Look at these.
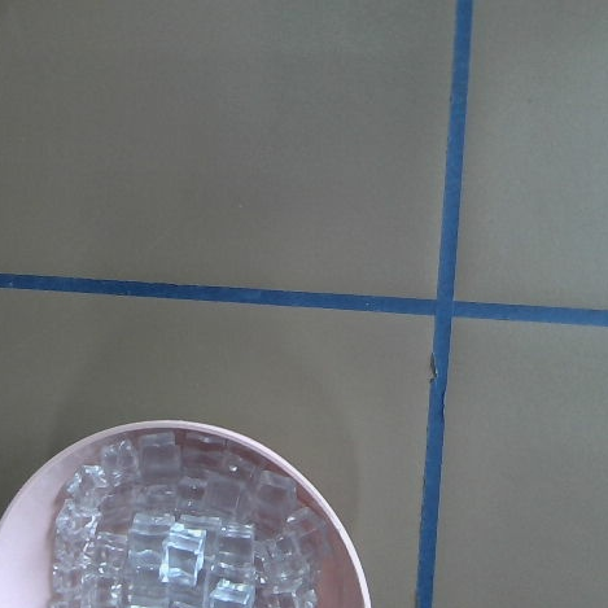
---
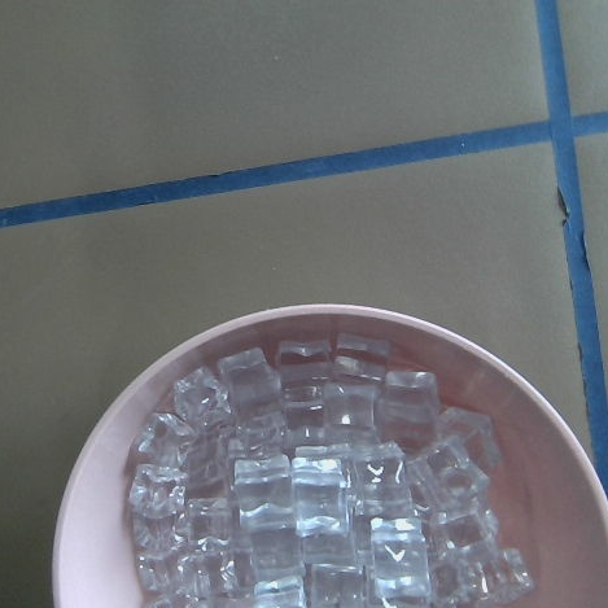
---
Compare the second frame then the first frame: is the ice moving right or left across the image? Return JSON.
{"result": "left"}
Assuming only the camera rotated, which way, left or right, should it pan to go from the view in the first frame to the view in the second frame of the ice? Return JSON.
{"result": "left"}
